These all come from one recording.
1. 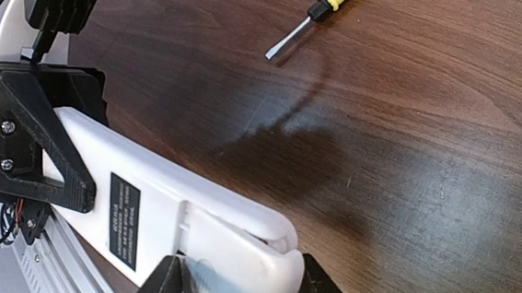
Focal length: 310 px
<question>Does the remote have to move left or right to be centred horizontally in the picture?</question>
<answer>right</answer>
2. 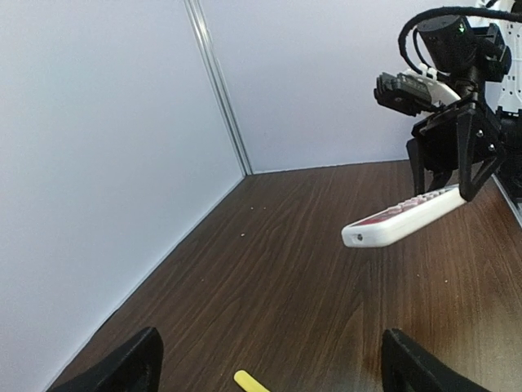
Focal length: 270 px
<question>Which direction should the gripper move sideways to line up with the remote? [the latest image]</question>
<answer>right</answer>
